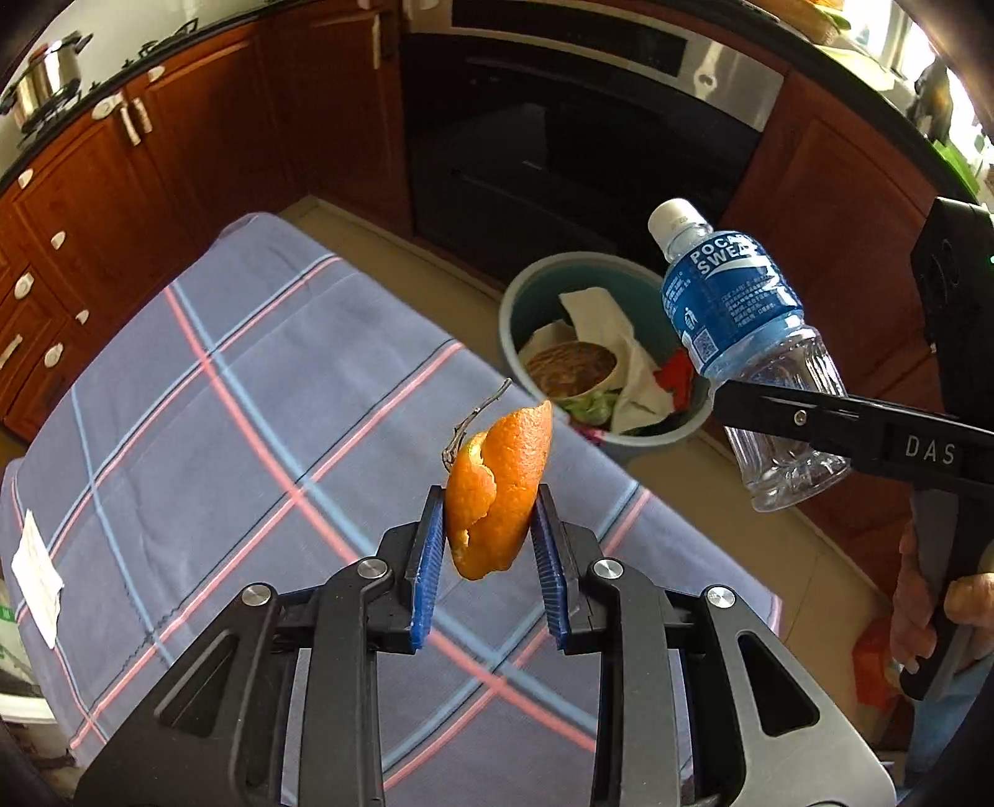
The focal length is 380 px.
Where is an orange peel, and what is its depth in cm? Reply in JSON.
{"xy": [501, 491], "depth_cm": 10.9}
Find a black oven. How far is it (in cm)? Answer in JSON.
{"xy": [560, 125], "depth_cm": 43.5}
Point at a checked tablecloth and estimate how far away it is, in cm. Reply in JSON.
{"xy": [249, 398], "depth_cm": 23.9}
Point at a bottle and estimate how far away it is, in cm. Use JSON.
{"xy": [740, 348], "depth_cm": 13.5}
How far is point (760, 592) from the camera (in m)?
0.190
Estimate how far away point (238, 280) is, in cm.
29.5
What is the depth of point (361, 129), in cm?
66.7
